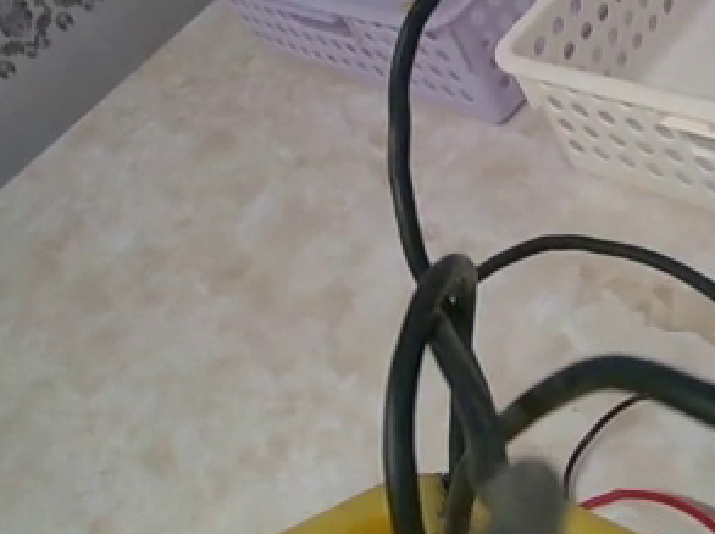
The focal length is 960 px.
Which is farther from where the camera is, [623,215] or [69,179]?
[69,179]

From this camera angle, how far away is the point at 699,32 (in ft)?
1.595

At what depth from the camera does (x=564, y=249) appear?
0.438 metres

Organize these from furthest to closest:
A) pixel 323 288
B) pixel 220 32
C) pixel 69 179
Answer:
pixel 220 32
pixel 69 179
pixel 323 288

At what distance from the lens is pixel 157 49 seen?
83.6 centimetres

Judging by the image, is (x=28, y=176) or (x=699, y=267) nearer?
(x=699, y=267)

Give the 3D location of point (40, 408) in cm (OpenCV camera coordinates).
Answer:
(-16.7, 7.4, 53.7)

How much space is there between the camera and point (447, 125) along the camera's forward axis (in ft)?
1.756

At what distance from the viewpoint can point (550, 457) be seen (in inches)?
14.78

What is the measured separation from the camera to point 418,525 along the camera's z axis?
8.2cm

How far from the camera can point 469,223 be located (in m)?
0.477

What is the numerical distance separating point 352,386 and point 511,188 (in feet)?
0.417

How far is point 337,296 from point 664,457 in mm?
191

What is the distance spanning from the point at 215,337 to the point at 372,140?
0.145 m

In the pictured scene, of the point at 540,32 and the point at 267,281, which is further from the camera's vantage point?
the point at 267,281

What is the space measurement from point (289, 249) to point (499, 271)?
0.131 meters

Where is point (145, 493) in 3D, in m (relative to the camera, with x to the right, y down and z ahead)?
(-0.096, 0.103, 0.463)

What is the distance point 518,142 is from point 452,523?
0.431 metres

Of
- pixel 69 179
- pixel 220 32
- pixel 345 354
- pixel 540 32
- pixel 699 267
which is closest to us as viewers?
pixel 699 267

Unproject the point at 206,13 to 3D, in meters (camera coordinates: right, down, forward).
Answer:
(-0.121, -0.204, 0.768)

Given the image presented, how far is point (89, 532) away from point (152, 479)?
0.036m

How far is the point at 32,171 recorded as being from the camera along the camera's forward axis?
72.1 cm

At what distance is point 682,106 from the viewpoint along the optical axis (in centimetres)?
34.5
